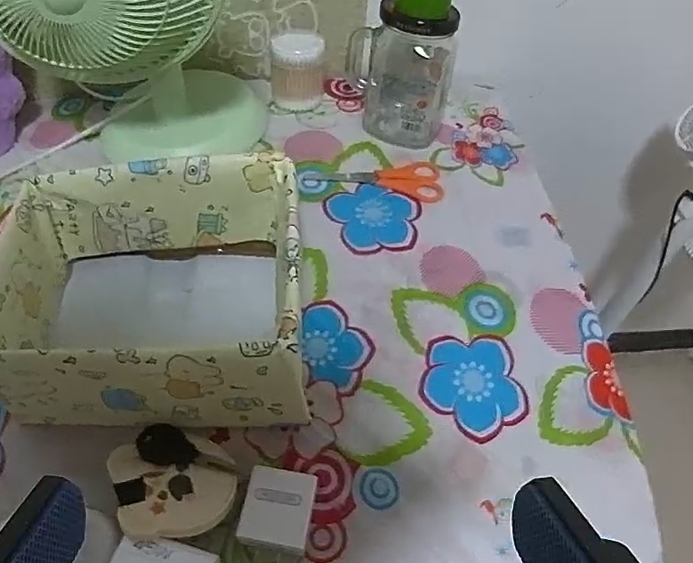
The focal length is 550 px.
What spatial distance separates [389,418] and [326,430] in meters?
0.043

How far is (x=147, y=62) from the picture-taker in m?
0.382

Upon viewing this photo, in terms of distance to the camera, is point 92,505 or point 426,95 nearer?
point 92,505

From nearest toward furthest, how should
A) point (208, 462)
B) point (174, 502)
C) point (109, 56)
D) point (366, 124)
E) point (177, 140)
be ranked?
point (174, 502) → point (208, 462) → point (109, 56) → point (177, 140) → point (366, 124)

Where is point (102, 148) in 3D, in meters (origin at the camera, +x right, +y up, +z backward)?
(-0.247, 0.142, -0.513)

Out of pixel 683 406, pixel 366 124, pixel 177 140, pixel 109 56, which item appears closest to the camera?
pixel 109 56

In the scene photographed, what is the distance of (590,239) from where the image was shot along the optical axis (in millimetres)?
899

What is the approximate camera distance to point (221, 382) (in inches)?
11.05

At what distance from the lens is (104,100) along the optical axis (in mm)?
574

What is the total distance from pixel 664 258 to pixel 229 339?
62.6 centimetres

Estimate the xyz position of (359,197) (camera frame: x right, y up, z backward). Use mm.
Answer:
(12, 75, -486)

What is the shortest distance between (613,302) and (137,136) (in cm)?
74.6

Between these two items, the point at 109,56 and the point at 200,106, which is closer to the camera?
the point at 109,56

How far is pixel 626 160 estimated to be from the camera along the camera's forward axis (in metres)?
0.760

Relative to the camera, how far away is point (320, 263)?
43.4 centimetres

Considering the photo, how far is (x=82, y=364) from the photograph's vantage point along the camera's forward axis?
0.853 feet

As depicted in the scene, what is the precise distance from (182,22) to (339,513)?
0.348 m

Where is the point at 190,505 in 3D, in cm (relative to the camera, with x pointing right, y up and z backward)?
(-8.8, -12.7, -28.4)

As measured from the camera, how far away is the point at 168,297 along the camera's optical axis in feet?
1.299

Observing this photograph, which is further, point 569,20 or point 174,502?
point 569,20

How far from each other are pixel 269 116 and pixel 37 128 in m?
0.270

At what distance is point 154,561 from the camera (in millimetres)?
259

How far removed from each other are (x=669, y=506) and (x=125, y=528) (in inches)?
49.38
